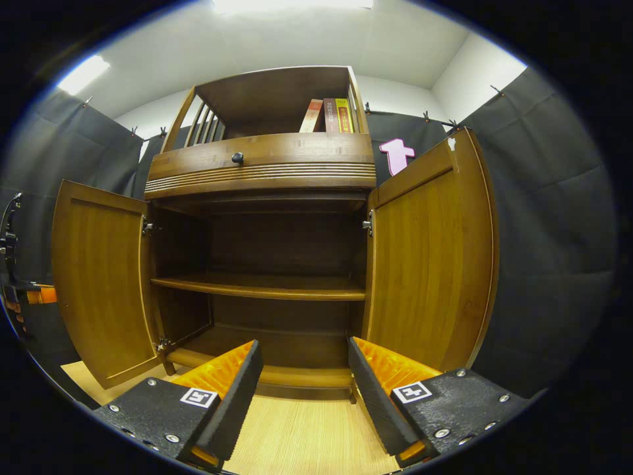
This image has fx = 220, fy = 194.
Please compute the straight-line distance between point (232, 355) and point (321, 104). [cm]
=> Somewhere around 82.2 centimetres.
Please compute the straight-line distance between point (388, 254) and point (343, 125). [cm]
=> Somewhere around 51.5 centimetres.
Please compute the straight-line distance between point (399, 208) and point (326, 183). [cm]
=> Somewhere around 16.7 centimetres.
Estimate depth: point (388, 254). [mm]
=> About 344 millimetres from the camera.
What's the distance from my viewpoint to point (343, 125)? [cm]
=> Looks like 60.0 centimetres.
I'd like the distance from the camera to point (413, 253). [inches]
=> Around 10.3 inches.
